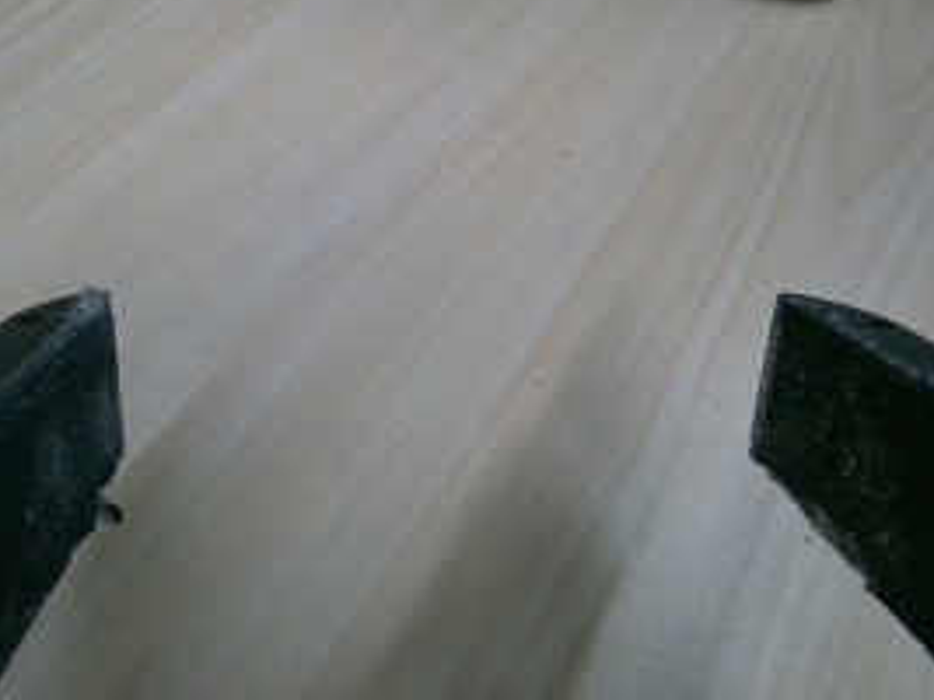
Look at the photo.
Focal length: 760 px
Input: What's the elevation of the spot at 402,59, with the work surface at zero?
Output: Its height is 0.0 cm.
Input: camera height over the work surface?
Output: The camera is at 11.4 cm.
